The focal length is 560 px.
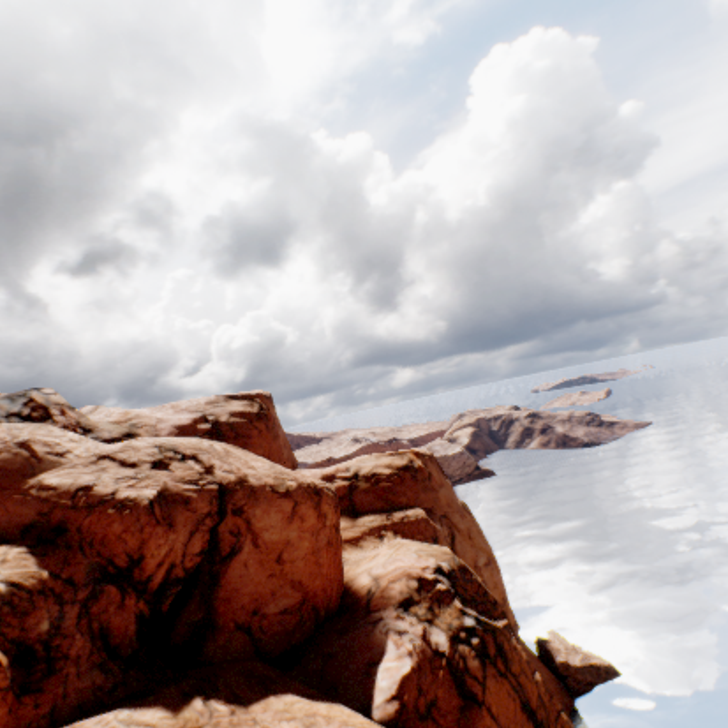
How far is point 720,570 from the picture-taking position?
61.0 meters

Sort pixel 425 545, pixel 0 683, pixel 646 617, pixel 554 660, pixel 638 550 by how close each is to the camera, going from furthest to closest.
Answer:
pixel 638 550
pixel 646 617
pixel 554 660
pixel 425 545
pixel 0 683

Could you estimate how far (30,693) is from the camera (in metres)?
18.9

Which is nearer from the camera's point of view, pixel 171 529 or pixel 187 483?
pixel 171 529

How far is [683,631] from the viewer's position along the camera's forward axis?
50.3m

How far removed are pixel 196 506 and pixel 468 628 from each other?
15.9 m

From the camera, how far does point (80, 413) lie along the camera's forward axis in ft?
108

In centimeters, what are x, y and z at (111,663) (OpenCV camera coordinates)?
(-1047, 1250, 2200)

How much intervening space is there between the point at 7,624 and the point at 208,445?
15547 millimetres

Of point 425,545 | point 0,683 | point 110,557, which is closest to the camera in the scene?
point 0,683

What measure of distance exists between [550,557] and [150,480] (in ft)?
198

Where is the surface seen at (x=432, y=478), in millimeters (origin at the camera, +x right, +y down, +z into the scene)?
(6510, 11686, 55892)

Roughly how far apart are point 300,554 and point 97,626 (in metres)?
11.6

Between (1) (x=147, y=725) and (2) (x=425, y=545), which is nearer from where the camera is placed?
(1) (x=147, y=725)

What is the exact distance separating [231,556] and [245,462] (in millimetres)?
6170

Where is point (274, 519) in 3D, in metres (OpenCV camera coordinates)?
(-5.15, 8.87, 30.87)

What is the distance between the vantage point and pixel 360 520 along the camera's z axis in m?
47.8

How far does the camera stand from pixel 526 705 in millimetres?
30758

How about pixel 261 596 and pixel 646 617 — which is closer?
pixel 261 596

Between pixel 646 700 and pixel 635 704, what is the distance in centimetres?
87

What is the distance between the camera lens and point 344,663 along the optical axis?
27907mm

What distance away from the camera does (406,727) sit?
941 inches

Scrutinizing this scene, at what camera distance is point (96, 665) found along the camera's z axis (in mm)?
21267
